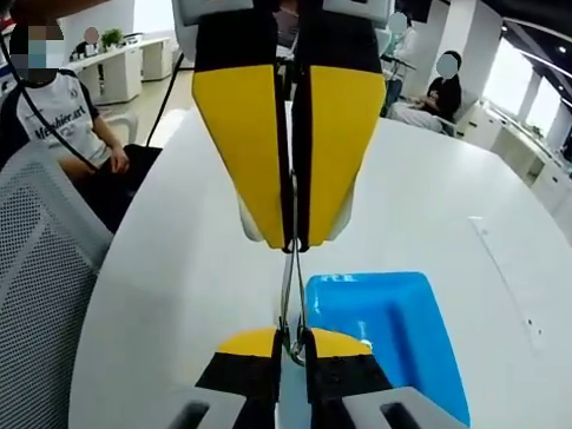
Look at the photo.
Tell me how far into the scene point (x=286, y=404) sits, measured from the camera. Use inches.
Depth: 6.3in.
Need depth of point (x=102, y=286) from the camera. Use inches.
Roughly 8.1in.
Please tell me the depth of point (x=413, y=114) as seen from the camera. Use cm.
Roughly 171.9cm from the viewpoint.
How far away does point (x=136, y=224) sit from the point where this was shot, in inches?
10.8in.
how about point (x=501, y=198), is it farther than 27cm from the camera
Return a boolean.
True
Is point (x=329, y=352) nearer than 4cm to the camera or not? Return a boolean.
False
